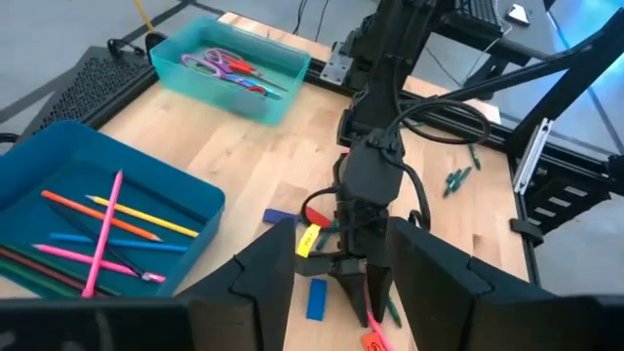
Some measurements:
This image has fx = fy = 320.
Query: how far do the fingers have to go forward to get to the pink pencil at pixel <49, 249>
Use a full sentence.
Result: The axial distance from the jaws to the pink pencil at pixel <49, 249> is 21.7 cm.
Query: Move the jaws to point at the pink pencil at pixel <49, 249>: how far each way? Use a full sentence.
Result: For a straight-on approach to the pink pencil at pixel <49, 249>, shift the end effector 32.1 cm left and 14.7 cm down.
